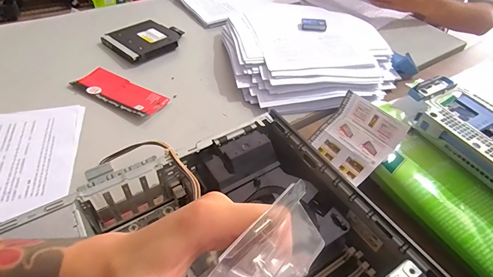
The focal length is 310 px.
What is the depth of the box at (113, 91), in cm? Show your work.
Edge pixels: (69, 83), (170, 100)
Physical span: about 18.4 cm
Span in pixels = sqrt((170 - 69)^2 + (100 - 83)^2) = 102 px
Depth = focal length * physical span / span in pixels = 310 * 18.4 / 102 = 55.9 cm
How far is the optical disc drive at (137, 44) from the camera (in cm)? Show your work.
Edge pixels: (113, 51), (180, 30)
Physical span: about 15.6 cm
Span in pixels = sqrt((180 - 113)^2 + (51 - 30)^2) = 70 px
Depth = focal length * physical span / span in pixels = 310 * 15.6 / 70 = 69.1 cm
